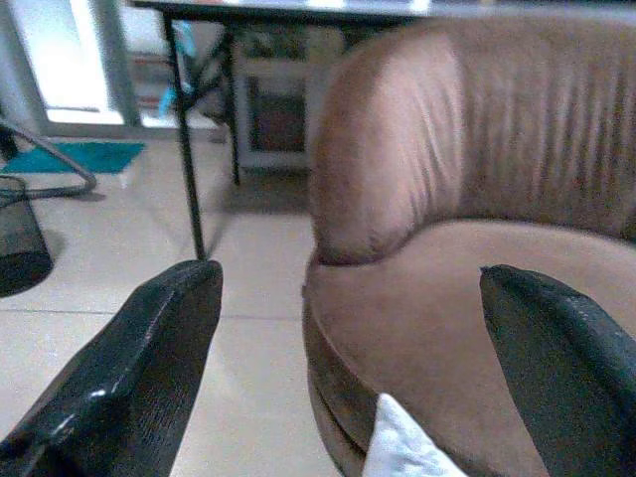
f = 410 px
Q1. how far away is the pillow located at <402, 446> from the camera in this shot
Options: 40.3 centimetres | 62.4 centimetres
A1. 40.3 centimetres

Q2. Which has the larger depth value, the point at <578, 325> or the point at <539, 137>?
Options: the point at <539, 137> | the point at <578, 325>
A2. the point at <539, 137>

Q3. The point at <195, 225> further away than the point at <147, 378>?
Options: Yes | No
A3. Yes

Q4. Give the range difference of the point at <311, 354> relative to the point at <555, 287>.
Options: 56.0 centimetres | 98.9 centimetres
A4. 56.0 centimetres

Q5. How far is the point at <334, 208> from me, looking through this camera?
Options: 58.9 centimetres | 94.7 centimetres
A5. 58.9 centimetres

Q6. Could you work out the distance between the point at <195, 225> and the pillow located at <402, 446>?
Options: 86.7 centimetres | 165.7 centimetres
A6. 86.7 centimetres

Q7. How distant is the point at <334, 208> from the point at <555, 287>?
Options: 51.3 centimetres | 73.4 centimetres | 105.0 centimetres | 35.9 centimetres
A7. 51.3 centimetres

